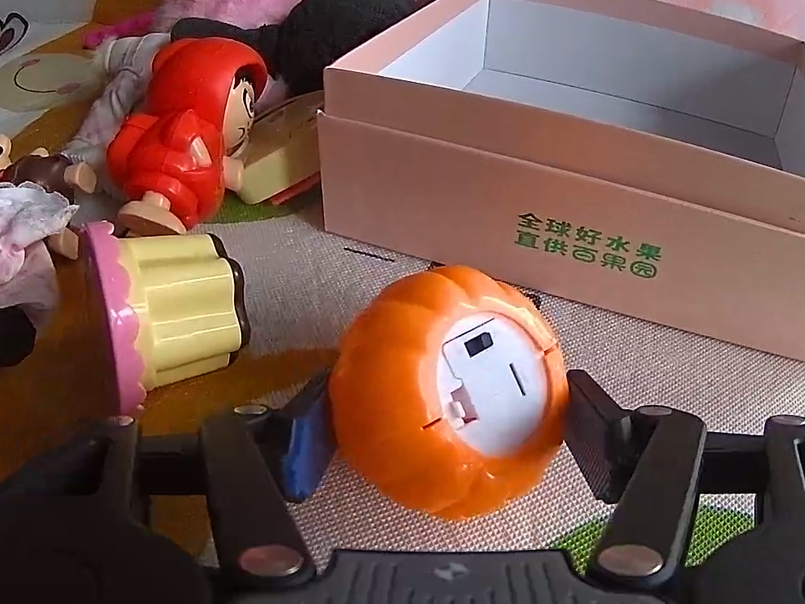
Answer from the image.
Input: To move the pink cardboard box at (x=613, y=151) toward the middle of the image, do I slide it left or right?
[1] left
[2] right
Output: 1
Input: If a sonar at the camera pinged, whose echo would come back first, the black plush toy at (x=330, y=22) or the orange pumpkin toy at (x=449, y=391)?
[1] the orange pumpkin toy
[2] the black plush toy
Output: 1
